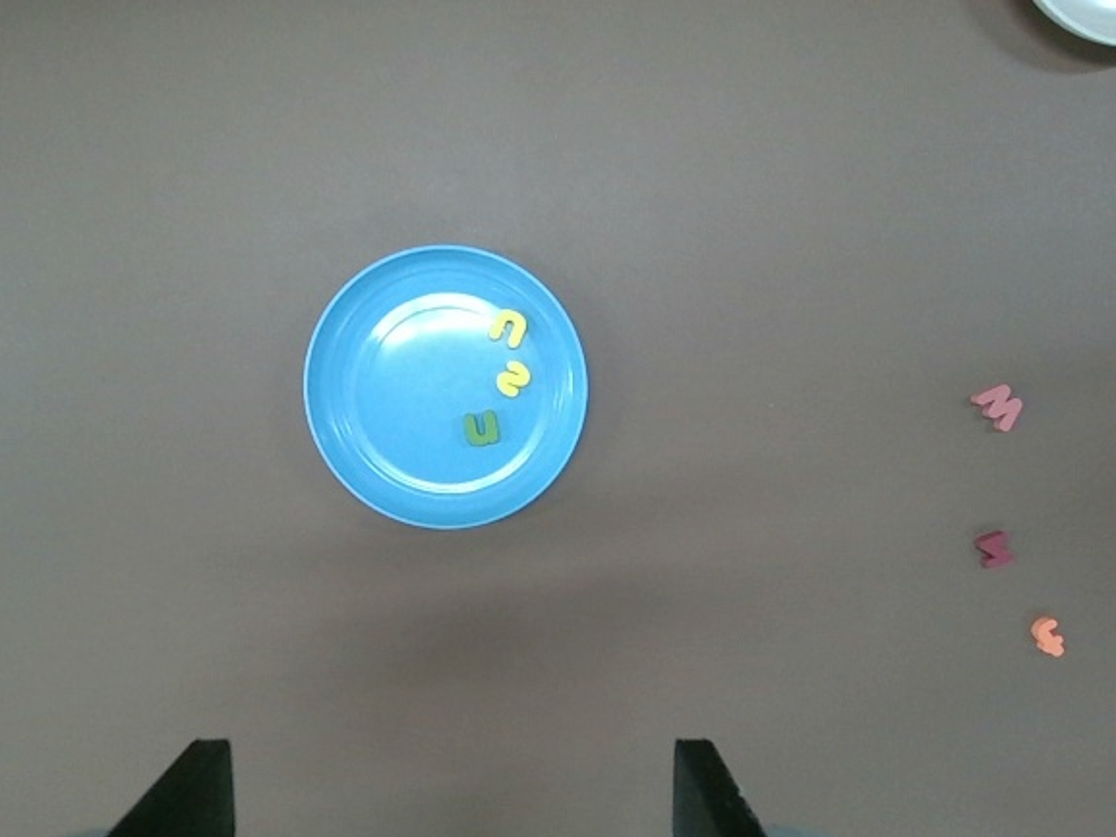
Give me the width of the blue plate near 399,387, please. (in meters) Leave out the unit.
0.199

